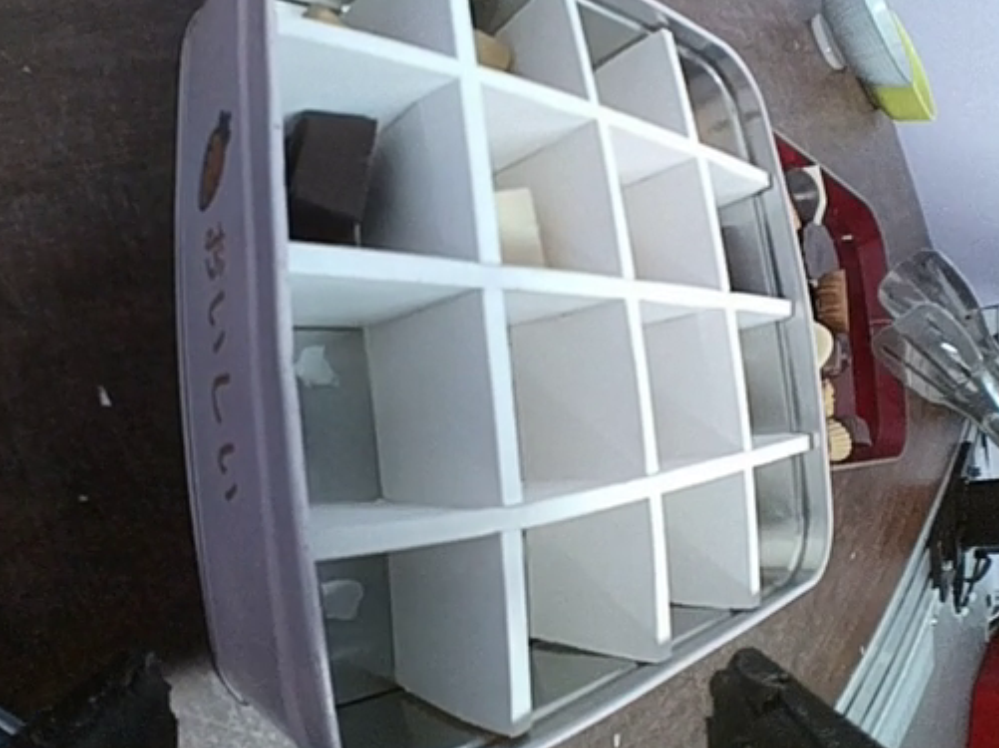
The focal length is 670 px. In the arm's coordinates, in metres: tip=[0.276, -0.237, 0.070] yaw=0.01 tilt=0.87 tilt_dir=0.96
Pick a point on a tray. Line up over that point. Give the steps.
Tray: pixel (495, 491)
Going straight down, the gripper lands at: (289, 630)
Offset right in the image ~ 0.023 m
Offset up in the image ~ 0.032 m
Image right, in the arm's axes = (cos(yaw), sin(yaw)) = (cos(0.01), sin(0.01)) = (1.000, 0.010)
Image up, in the arm's axes = (-sin(yaw), cos(yaw)) = (-0.010, 1.000)
Move = offset right * image right + offset up * image up = 0.023 * (1.000, 0.010) + 0.032 * (-0.010, 1.000) = (0.023, 0.032) m
New position = tip + move = (0.276, -0.237) + (0.023, 0.032) = (0.299, -0.205) m
Length of the move = sqrt(0.023**2 + 0.032**2) = 0.039 m
Already lined up (within 0.02 m)? 0.039 >= 0.02, so no
